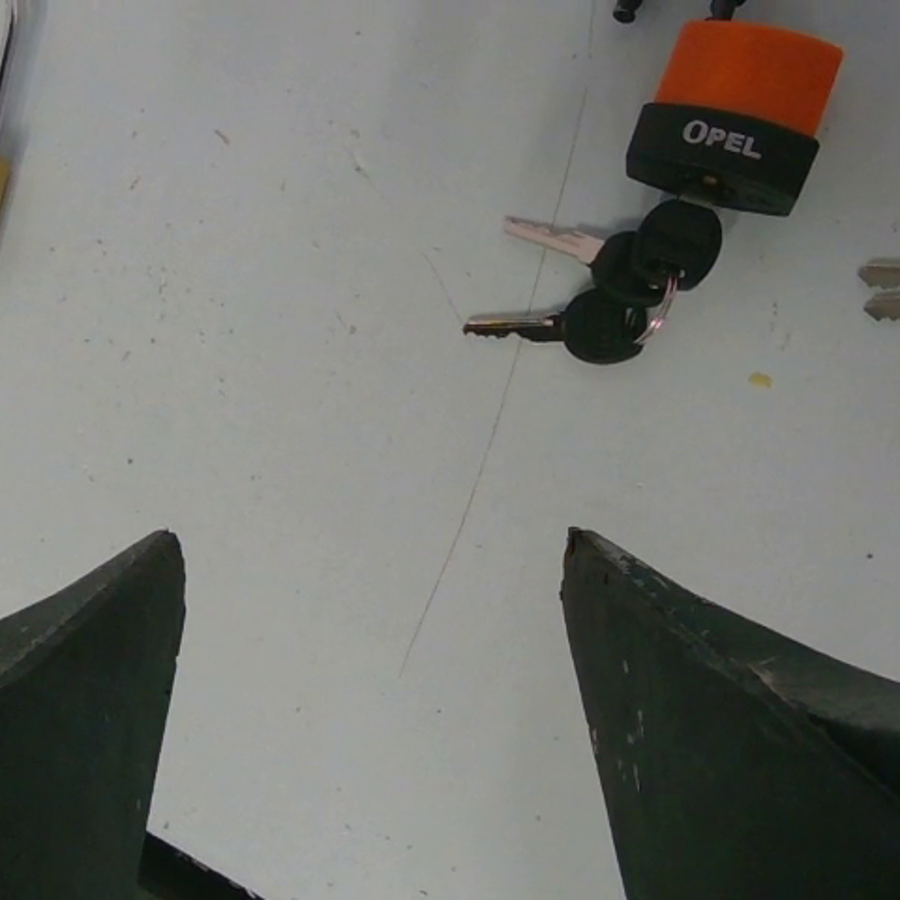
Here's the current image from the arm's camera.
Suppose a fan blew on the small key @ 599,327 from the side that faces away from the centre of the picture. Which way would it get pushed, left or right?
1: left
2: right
1

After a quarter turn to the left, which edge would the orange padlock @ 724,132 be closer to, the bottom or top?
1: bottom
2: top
2

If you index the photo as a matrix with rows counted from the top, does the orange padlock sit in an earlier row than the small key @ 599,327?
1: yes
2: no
1

